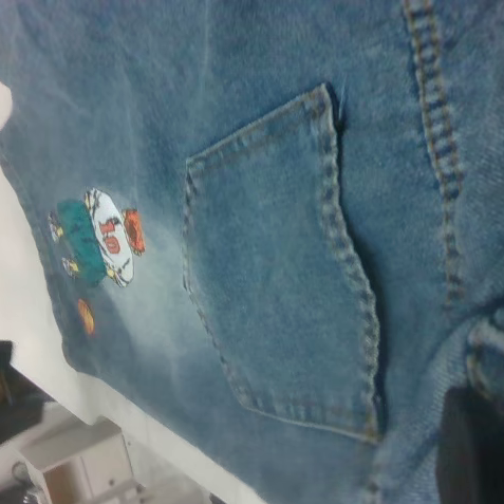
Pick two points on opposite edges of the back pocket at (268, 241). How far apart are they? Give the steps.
True size ≈ 12.6 cm
Endpoints: (243, 128), (309, 424)
Size in the image = √((309 − 243)² + (424 − 128)²) = 303 px
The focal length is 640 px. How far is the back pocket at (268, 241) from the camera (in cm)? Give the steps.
Depth = focal length × true size / size in the image = 640 × 12.6 / 303 = 26.6 cm
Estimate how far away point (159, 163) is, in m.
0.312
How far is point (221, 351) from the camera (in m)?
0.322
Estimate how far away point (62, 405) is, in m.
0.654
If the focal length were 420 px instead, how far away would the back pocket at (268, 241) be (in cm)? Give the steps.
Depth = focal length × true size / size in the image = 420 × 12.6 / 303 = 17.5 cm
